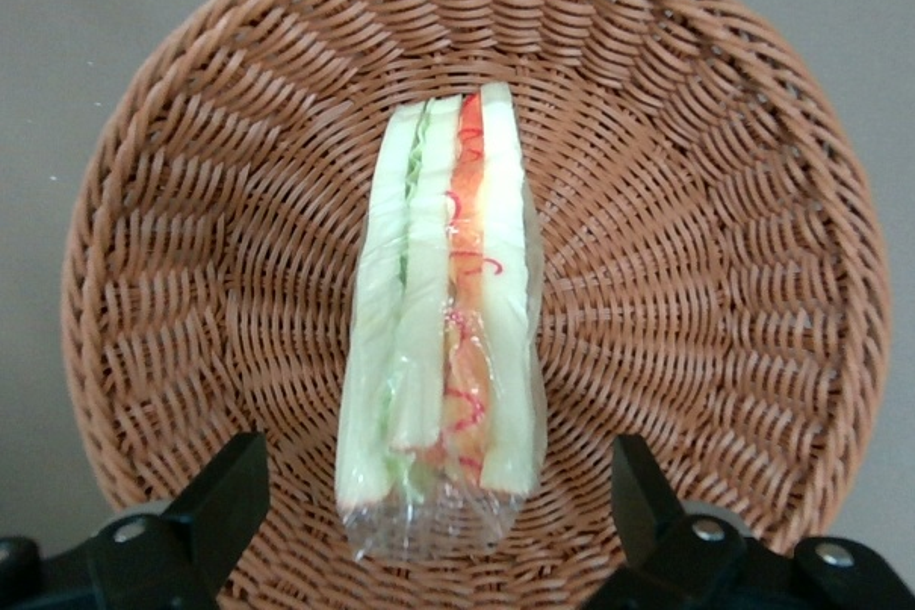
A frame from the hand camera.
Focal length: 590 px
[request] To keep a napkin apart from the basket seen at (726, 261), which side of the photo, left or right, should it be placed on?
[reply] Left.
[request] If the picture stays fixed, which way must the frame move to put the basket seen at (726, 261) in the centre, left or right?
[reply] Right.
